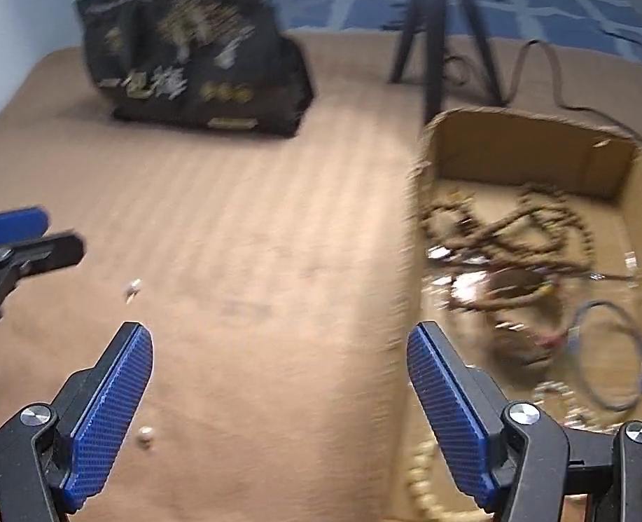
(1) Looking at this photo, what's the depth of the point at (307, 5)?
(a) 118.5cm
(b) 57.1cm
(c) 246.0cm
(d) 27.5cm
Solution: (b) 57.1cm
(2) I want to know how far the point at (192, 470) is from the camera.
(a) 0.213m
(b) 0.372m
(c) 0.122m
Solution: (a) 0.213m
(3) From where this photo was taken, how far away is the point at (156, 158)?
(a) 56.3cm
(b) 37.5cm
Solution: (b) 37.5cm
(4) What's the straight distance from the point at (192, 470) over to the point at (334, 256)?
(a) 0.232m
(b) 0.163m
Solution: (b) 0.163m
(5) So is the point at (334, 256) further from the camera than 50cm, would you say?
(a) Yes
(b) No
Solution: (b) No
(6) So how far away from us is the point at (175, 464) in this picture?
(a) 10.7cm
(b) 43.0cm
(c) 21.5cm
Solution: (c) 21.5cm
